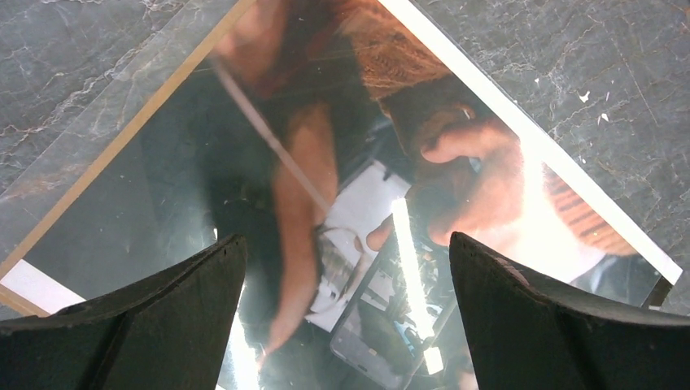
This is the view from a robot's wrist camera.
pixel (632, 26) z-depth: 0.292 meters
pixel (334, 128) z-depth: 0.237 meters
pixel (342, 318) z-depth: 0.241 meters
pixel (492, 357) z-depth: 0.104 meters
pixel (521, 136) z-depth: 0.266 meters
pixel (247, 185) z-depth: 0.227 meters
